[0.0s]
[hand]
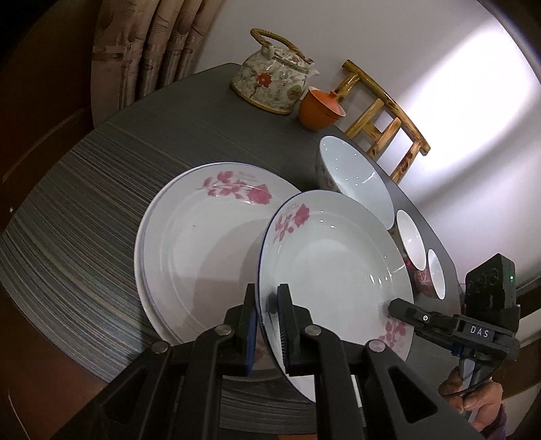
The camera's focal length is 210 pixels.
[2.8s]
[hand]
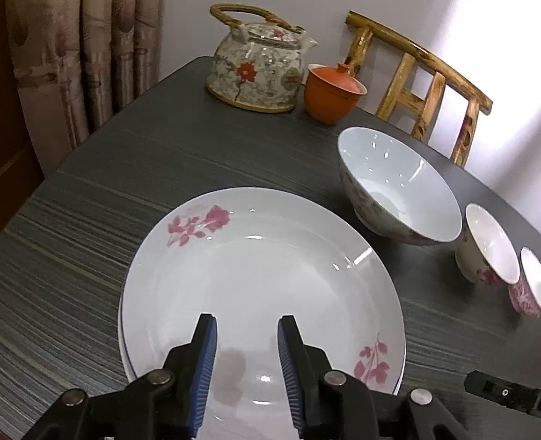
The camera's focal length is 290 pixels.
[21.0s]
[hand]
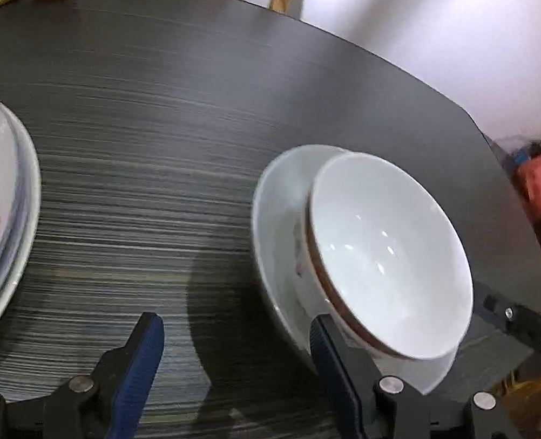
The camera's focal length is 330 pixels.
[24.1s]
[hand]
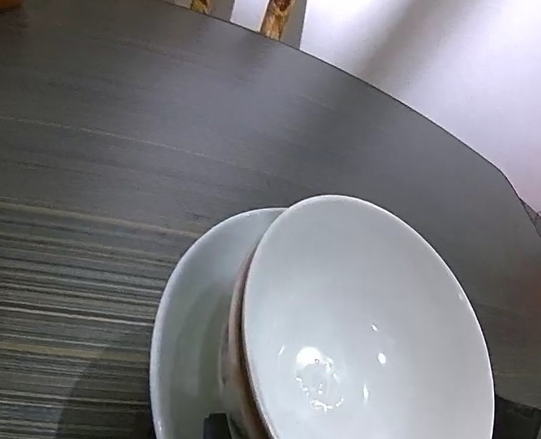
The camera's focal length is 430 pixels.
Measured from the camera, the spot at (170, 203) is 24.4 cm away.
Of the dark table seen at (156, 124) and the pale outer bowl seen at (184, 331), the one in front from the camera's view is the pale outer bowl.
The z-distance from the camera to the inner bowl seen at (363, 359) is 15.7 cm.
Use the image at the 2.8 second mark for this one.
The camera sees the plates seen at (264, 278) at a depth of 19.1 cm.
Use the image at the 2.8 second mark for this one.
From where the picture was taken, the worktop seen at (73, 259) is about 17.1 cm away.
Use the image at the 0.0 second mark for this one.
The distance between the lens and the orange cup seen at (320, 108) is 31.5 cm.
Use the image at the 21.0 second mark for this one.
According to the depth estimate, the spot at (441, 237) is 15.9 cm from the camera.
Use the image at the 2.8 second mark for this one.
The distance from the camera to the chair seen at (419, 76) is 55.8 cm.
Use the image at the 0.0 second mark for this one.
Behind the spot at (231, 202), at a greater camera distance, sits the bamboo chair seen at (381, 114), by 33.9 cm.
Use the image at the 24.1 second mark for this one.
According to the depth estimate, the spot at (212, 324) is 12.7 cm from the camera.
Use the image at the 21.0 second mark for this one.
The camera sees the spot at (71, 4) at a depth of 26.5 cm.
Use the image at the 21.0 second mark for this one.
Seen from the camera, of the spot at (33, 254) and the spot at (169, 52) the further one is the spot at (169, 52).
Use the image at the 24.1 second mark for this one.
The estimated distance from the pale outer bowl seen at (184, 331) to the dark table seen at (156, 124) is 20.4 cm.
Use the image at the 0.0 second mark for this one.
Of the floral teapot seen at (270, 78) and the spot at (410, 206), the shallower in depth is the floral teapot seen at (270, 78).
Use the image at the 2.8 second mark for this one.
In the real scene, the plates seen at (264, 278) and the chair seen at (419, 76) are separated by 64.5 cm, point to point.
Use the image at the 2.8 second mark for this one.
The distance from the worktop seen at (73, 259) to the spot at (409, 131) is 73.1 cm.
